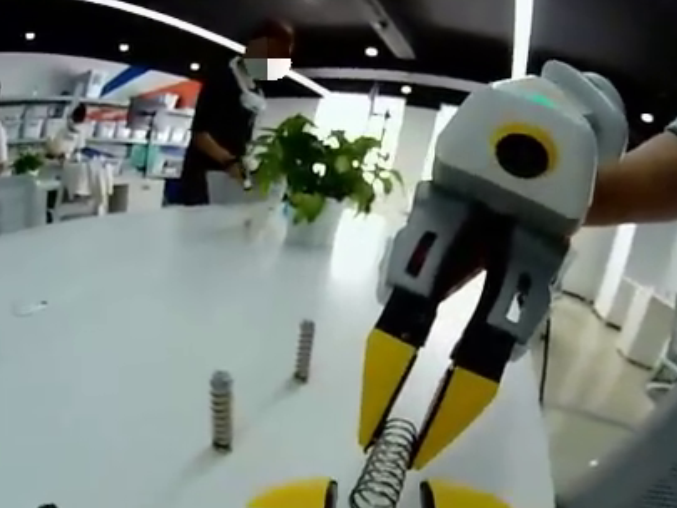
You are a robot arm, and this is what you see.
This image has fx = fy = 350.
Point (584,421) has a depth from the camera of 1.621 meters.
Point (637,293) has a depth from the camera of 2.902 meters.
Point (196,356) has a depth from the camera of 0.312 meters.
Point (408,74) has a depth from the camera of 4.756 meters.
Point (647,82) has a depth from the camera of 2.538 meters.
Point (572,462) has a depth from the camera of 1.270 meters.
